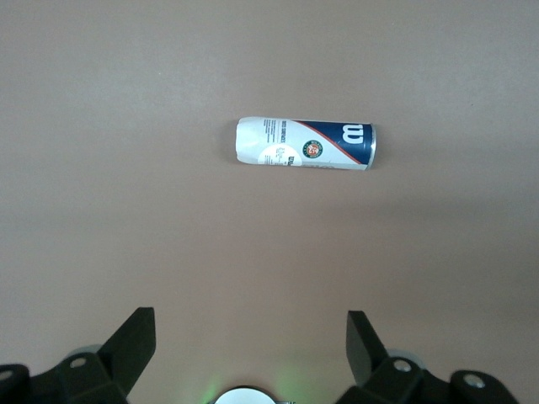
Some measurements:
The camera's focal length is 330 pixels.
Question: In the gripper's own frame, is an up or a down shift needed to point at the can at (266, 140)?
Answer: Up.

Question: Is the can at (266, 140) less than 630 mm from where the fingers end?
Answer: Yep.

